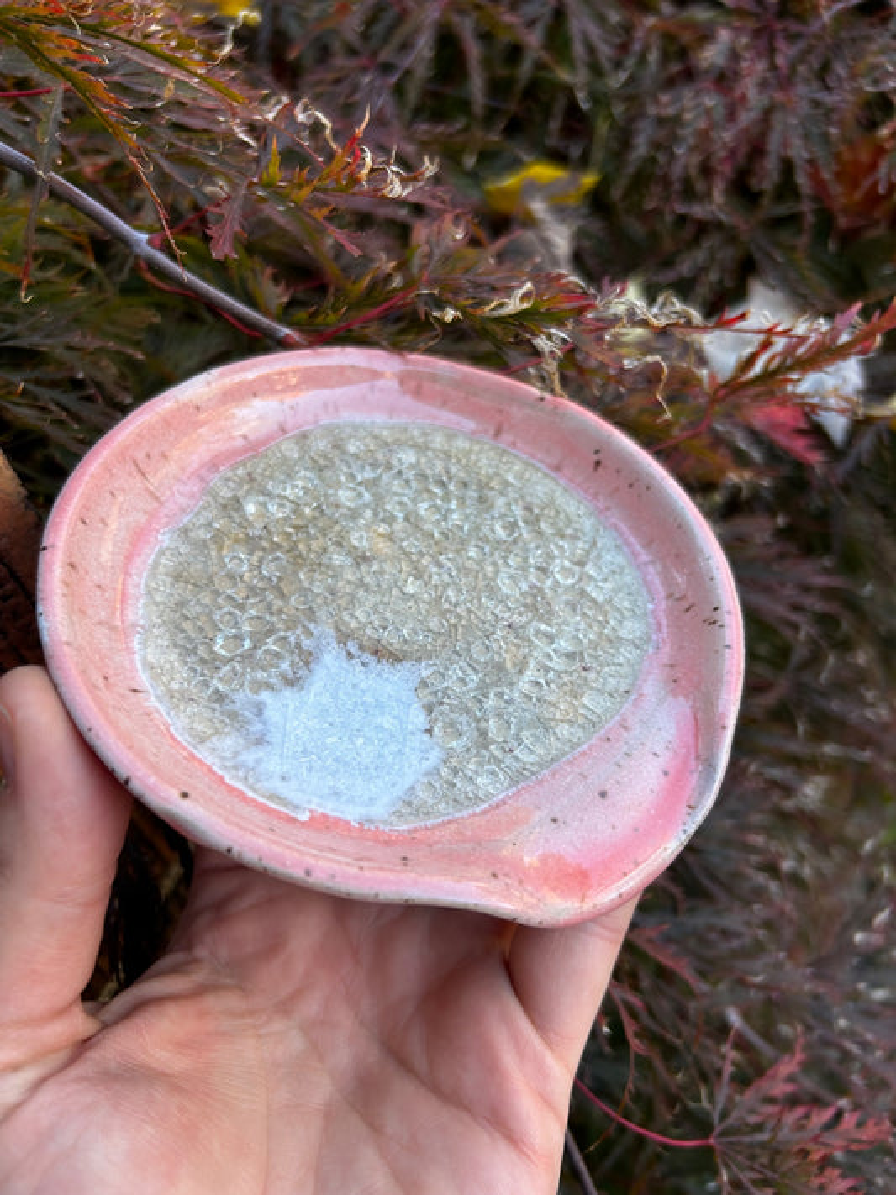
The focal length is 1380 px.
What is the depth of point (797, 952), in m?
0.316
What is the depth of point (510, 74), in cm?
32.7
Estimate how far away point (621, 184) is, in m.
0.330
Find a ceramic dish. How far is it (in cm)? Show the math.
Location: (387, 706)
Edges: (49, 520), (730, 742)
Size in pixels = sqrt((730 - 49)**2 + (742 - 520)**2) = 716 px
Physical size ~ 12.0 cm
Distance from the camera = focal length * physical size / size in pixels = 1380 * 12.0 / 716 = 23.1 cm
